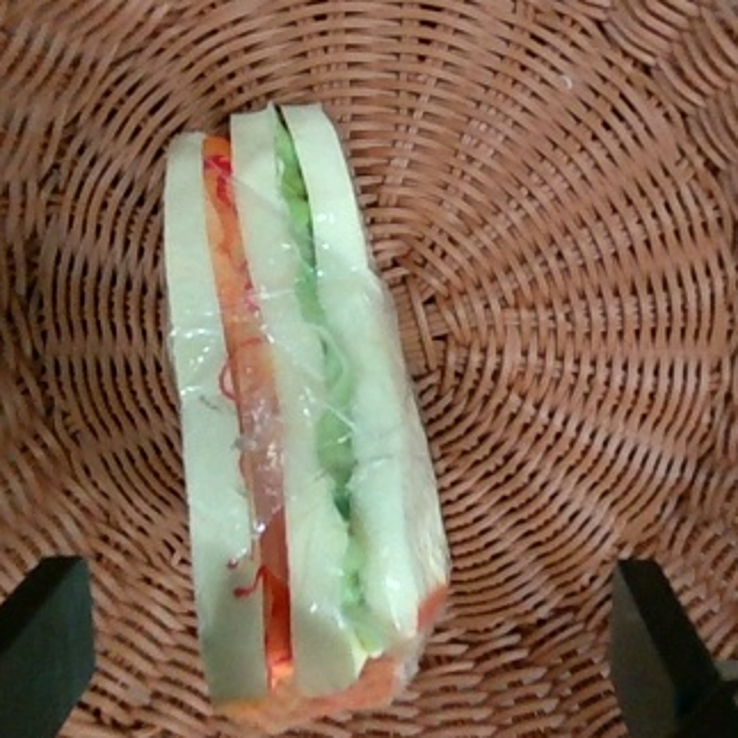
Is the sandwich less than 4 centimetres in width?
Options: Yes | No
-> No
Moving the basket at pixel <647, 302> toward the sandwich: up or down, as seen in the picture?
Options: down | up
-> down
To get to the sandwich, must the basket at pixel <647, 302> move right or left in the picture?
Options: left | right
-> left
